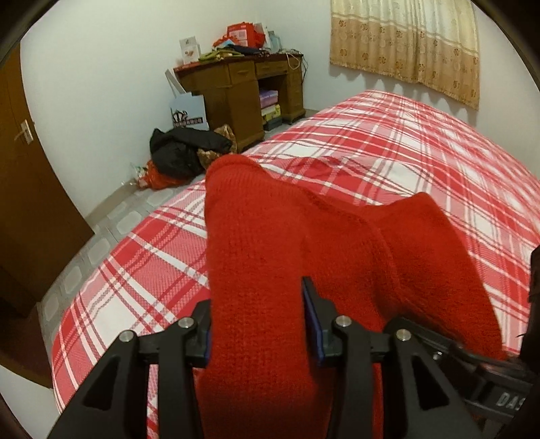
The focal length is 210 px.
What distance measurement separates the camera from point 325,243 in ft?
0.431

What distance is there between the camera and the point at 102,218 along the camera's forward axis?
1157mm

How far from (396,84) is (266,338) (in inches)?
85.51

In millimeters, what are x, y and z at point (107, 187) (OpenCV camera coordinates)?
(-1125, -306, 1146)

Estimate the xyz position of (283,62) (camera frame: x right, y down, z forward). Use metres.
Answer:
(0.170, -1.452, 1.348)

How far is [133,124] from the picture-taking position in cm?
110.4

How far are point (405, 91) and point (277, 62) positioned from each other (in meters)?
1.193

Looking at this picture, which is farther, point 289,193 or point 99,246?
point 99,246

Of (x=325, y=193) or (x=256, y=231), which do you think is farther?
(x=325, y=193)

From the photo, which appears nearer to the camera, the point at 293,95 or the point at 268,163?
the point at 268,163

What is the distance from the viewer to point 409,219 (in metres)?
0.124

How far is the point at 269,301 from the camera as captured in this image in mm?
93

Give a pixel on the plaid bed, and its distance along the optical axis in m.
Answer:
[421, 155], 0.268 m

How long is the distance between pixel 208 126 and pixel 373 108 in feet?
4.022

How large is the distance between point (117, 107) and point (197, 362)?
156.8 centimetres

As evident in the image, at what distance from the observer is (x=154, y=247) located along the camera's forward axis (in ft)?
0.592

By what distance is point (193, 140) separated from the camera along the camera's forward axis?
1.145m

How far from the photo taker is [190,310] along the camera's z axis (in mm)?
132
